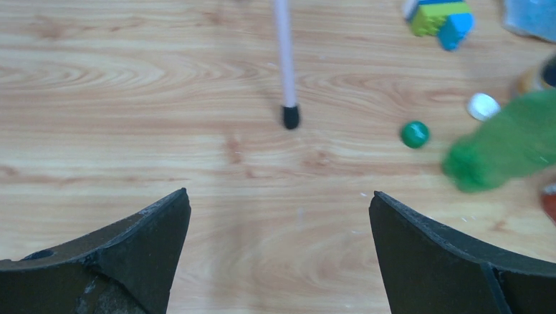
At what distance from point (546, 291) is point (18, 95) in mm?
427

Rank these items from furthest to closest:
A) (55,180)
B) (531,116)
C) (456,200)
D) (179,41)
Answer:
1. (179,41)
2. (456,200)
3. (55,180)
4. (531,116)

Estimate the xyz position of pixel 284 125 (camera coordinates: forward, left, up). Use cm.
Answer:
(32.7, -0.6, 3.3)

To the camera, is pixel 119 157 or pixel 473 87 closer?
pixel 119 157

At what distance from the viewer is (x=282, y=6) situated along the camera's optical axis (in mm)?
256

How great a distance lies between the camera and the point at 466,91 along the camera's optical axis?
1.229 feet

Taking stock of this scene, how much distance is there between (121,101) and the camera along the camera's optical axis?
33.1 cm

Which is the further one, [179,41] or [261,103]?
[179,41]

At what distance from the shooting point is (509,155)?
0.248 meters

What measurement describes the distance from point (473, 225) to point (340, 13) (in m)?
0.302

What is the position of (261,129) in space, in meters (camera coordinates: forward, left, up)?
(0.331, 0.018, 0.029)

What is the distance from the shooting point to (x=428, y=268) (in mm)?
91

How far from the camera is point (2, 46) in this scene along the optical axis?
1.134 feet

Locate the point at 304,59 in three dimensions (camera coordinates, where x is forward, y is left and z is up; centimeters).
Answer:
(37.3, -3.2, 11.8)

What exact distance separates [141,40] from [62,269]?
0.361m

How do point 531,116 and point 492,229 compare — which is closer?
point 531,116

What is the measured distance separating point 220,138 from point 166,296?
21.6 centimetres

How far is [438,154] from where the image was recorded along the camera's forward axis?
33.6 cm

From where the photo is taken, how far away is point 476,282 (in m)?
0.069

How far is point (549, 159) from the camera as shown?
0.762ft

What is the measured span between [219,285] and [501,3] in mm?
533

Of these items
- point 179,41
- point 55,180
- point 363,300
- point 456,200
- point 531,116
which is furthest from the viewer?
point 179,41

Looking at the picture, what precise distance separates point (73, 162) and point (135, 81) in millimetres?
105
